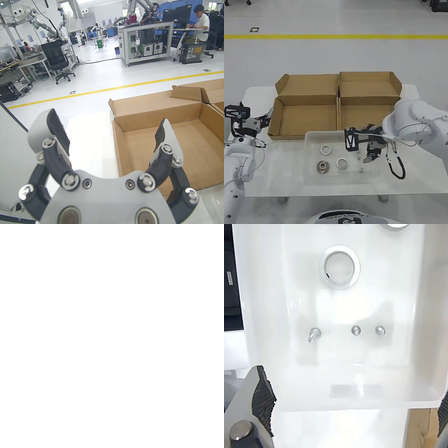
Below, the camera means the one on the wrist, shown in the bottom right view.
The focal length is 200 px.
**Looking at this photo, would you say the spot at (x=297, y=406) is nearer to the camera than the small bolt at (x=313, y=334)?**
Yes.

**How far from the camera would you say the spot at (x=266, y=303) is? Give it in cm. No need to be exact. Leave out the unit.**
23

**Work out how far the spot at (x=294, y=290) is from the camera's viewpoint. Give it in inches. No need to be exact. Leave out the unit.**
11

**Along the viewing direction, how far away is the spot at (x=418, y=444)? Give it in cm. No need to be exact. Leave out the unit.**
25

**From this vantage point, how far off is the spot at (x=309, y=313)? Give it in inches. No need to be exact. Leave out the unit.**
11

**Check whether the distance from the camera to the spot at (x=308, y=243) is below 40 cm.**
Yes.

